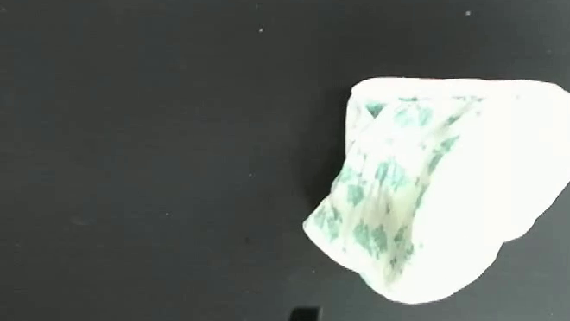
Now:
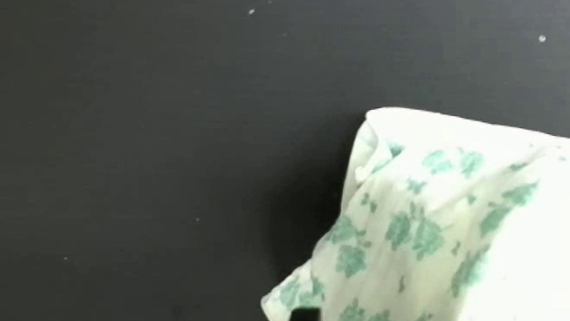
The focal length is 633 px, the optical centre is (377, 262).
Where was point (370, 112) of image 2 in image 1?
[354, 87]
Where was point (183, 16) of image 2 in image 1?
[216, 40]
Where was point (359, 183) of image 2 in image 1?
[354, 140]
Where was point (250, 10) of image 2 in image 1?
[261, 28]
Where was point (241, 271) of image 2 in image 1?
[285, 205]
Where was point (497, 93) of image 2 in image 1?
[444, 56]
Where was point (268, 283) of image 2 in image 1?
[304, 212]
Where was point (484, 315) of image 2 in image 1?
[435, 224]
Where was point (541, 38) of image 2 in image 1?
[468, 13]
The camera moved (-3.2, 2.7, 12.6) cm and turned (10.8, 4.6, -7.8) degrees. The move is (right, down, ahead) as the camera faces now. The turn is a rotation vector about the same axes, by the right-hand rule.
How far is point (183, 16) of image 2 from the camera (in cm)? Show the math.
Match in image 1: (216, 40)
Lens distortion: small
With the camera's turn undone = (216, 40) rotated by (-10.8, -4.6, 7.8) degrees = (193, 141)
Parallax in y = 141 - 16 = 125 px
Pixels from centre = 141 - 262 = -121 px
Depth = (focal length * move down - pixels from centre * move ahead) / parallax = (633 * 2.7 - (-121) * 12.6) / 125 = (1709.1 - (-1524.6)) / 125 = 3233.7 / 125 = 25.9 cm
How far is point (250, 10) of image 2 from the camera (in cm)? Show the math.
Match in image 1: (261, 28)
Lens distortion: small
With the camera's turn undone = (261, 28) rotated by (-10.8, -4.6, 7.8) degrees = (239, 137)
Parallax in y = 137 - 10 = 127 px
Pixels from centre = 137 - 262 = -125 px
Depth = (focal length * move down - pixels from centre * move ahead) / parallax = (633 * 2.7 - (-125) * 12.6) / 127 = (1709.1 - (-1575)) / 127 = 3284.1 / 127 = 25.9 cm
